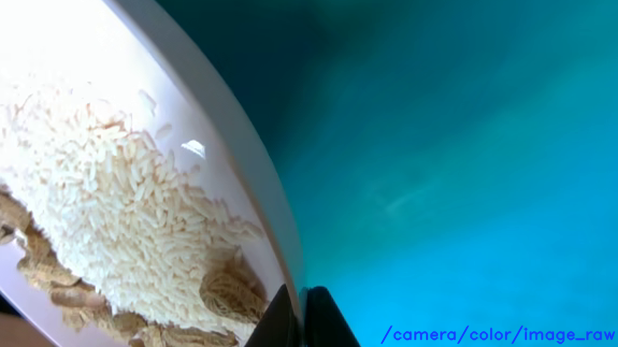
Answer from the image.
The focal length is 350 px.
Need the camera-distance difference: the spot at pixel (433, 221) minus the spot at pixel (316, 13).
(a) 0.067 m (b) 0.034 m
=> (b)
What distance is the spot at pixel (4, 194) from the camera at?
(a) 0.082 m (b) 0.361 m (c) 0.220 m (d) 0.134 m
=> (d)
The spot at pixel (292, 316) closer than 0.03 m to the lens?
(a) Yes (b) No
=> (b)
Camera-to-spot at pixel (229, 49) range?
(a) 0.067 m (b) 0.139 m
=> (b)
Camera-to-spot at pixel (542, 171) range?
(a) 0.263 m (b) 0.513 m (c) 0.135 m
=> (c)
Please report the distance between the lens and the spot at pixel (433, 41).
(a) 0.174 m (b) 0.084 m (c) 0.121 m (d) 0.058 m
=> (c)
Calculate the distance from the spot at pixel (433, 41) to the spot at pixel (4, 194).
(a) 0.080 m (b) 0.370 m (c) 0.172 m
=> (c)
